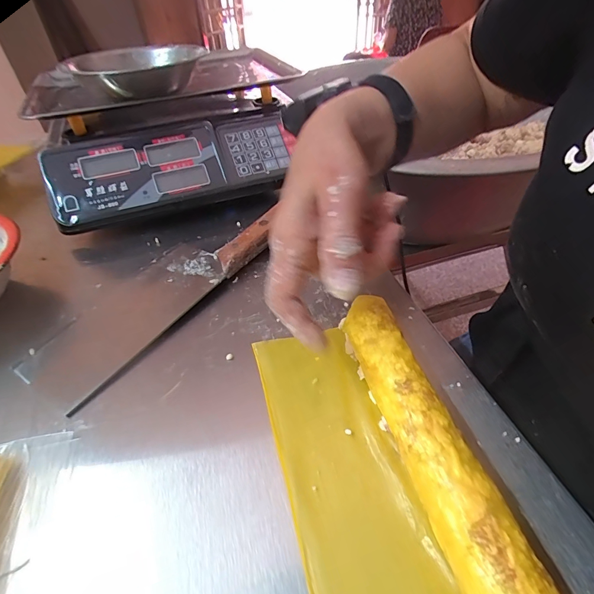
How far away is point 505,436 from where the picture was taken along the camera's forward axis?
23.5 cm

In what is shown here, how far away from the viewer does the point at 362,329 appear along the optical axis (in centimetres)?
26.8

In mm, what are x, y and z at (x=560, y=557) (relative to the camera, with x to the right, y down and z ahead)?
(137, 135, 188)

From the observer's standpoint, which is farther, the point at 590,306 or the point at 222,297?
the point at 222,297

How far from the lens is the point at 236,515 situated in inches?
8.04

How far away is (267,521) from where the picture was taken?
0.20 m

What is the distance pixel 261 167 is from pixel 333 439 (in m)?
0.34

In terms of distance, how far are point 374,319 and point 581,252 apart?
0.13 meters

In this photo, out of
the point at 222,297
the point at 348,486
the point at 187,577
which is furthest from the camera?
the point at 222,297

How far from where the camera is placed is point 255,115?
1.545ft

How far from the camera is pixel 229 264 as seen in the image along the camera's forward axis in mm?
342

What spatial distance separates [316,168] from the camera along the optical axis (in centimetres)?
20.6

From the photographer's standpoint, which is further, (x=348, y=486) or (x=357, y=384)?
(x=357, y=384)

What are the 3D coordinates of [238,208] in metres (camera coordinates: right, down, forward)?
(-0.073, -0.110, 0.451)

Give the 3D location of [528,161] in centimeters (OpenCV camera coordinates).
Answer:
(29.4, -17.1, 45.9)

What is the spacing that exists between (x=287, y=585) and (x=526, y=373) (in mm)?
222

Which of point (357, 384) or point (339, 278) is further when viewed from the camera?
point (357, 384)

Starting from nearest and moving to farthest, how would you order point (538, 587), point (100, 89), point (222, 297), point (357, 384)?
point (538, 587) → point (357, 384) → point (222, 297) → point (100, 89)

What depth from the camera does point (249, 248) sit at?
354mm

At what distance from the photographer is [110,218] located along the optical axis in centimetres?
40.1

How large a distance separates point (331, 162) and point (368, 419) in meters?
0.16

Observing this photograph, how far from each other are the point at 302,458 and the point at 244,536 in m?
0.05

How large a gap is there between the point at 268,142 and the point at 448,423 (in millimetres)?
388
